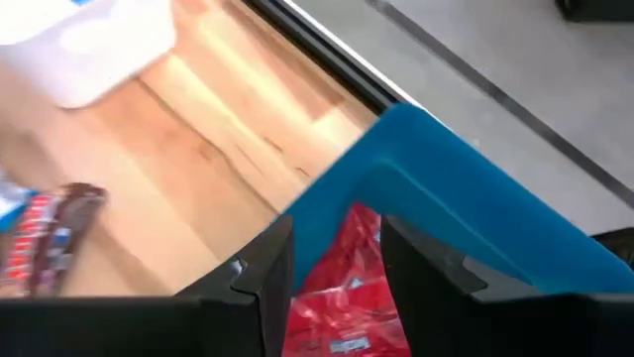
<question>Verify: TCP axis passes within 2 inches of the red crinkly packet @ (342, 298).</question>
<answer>No.</answer>
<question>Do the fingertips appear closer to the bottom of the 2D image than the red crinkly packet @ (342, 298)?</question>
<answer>No.</answer>
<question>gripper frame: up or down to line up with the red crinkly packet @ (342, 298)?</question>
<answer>Down.</answer>
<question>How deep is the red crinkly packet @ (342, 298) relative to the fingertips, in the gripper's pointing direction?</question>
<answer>79 millimetres.</answer>
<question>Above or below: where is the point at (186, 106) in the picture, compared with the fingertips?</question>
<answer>Above.</answer>
